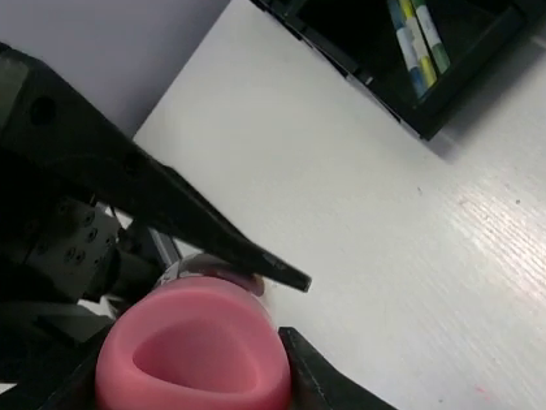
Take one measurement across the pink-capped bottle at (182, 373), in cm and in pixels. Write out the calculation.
Physical span ≈ 4.0 cm
Endpoints: (98, 401), (280, 342)
Span in the image = √((280 - 98)² + (401 - 342)²) = 191 px
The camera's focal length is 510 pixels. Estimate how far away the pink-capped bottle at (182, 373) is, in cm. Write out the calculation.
Depth = focal length × physical span / span in the image = 510 × 4.0 / 191 = 10.7 cm
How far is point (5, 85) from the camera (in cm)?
11.9
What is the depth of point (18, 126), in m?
0.122
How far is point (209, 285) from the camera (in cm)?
11.5
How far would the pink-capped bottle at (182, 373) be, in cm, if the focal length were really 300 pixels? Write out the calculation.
Depth = focal length × physical span / span in the image = 300 × 4.0 / 191 = 6.3 cm
